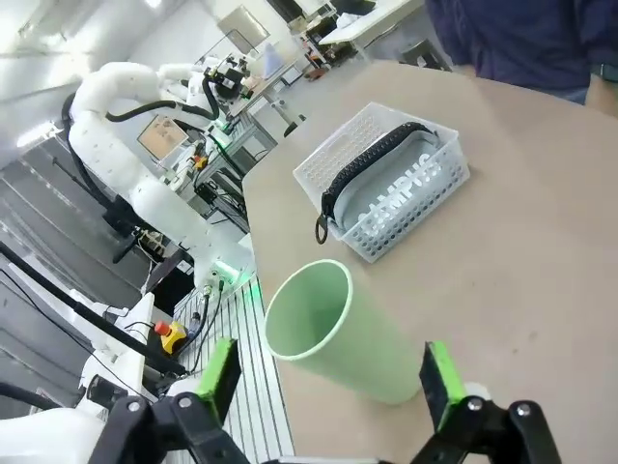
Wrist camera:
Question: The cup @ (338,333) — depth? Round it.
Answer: Depth: 23 centimetres.

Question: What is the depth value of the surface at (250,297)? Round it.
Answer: Roughly 91 centimetres from the viewpoint.

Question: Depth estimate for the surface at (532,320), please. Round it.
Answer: The surface at (532,320) sits about 28 centimetres away.

